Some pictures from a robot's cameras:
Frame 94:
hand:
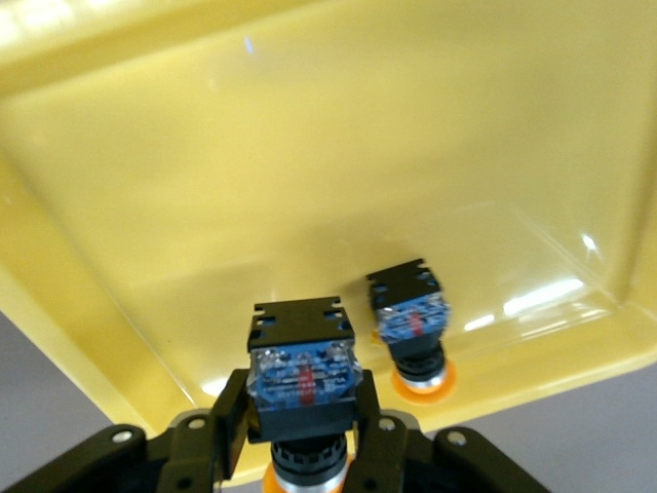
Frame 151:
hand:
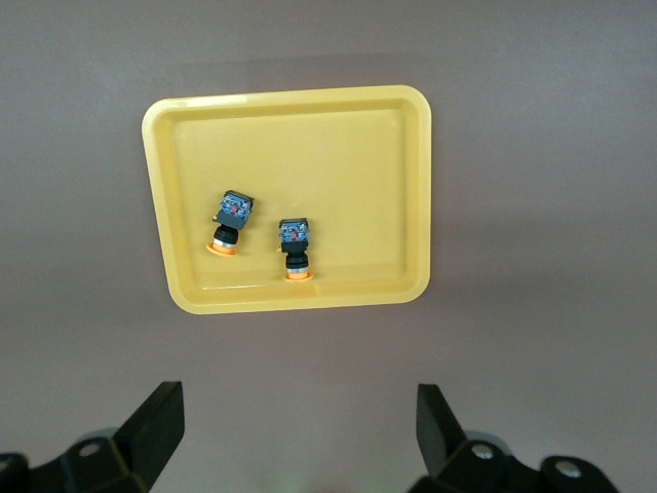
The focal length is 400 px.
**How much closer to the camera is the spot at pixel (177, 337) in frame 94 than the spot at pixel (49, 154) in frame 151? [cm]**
26.9 cm

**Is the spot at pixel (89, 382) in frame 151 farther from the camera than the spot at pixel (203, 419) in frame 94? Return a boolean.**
true

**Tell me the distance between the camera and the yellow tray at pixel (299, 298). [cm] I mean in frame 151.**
about 51.4 cm

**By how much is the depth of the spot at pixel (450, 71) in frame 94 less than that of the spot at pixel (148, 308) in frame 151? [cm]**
37.8 cm

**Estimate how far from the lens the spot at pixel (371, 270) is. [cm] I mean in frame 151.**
about 53.1 cm

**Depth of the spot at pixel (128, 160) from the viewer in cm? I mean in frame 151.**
about 48.9 cm

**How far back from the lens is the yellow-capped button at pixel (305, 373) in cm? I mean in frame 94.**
about 13.0 cm

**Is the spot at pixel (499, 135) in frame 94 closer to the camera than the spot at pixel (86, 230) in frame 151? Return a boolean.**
true

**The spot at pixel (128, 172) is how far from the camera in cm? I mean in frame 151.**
about 49.3 cm

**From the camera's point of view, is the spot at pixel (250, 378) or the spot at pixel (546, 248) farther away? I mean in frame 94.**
the spot at pixel (546, 248)

